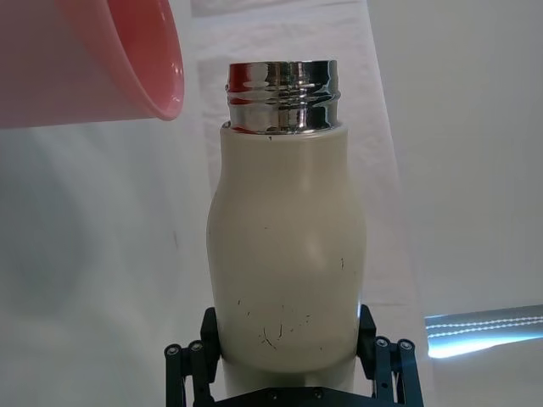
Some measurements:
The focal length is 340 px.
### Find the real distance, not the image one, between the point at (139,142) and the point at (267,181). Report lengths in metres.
0.210

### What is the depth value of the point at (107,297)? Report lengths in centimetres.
20.6

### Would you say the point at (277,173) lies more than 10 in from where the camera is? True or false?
False.

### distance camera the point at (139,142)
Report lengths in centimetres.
28.9

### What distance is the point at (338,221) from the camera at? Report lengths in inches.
5.1

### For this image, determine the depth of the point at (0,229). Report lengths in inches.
5.5

